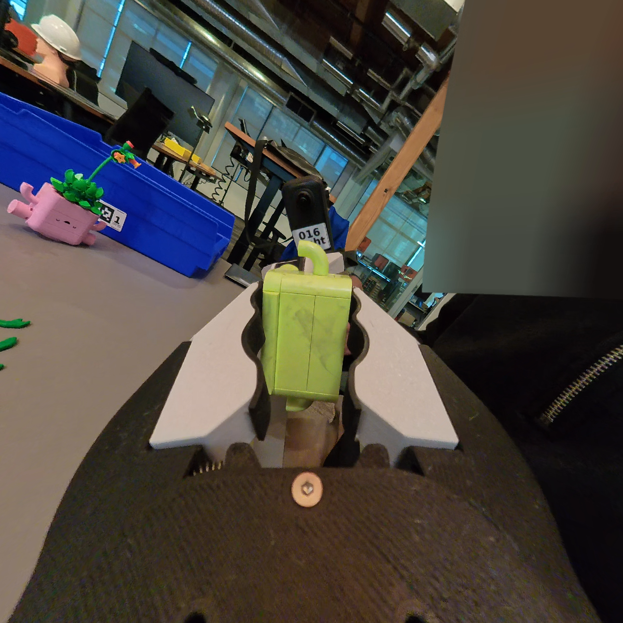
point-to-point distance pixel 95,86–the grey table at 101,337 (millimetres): 4346
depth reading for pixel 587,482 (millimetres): 142
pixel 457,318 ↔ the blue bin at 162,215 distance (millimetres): 415
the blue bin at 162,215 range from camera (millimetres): 378
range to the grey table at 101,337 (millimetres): 223
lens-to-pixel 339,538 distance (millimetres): 44
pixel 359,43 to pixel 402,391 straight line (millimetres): 4963
